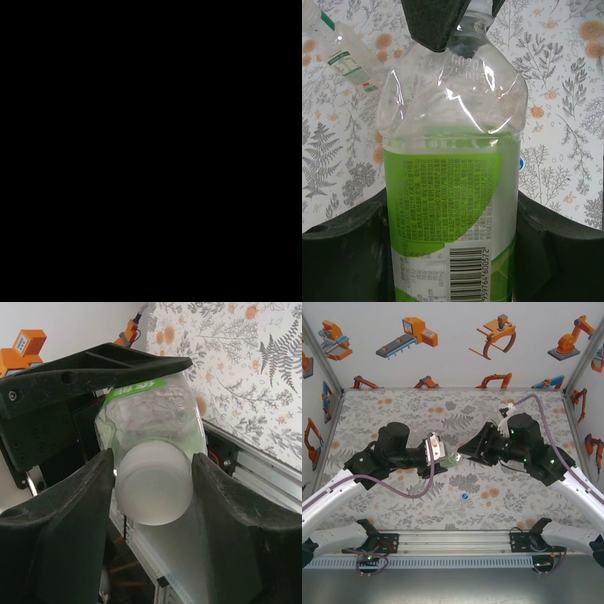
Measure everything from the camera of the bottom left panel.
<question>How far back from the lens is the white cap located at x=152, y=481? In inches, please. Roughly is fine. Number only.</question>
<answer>5</answer>
